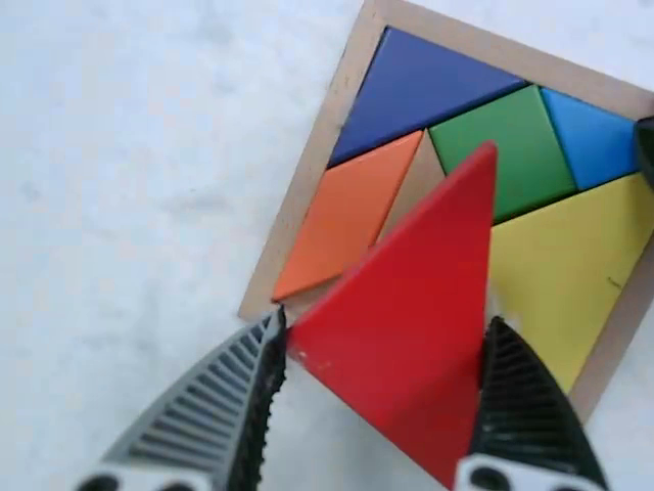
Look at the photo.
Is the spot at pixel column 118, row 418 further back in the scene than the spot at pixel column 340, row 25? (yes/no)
yes
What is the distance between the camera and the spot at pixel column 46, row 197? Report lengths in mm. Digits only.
189
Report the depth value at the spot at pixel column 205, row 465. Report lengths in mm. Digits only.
79
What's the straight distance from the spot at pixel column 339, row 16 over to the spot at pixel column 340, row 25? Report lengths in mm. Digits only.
3
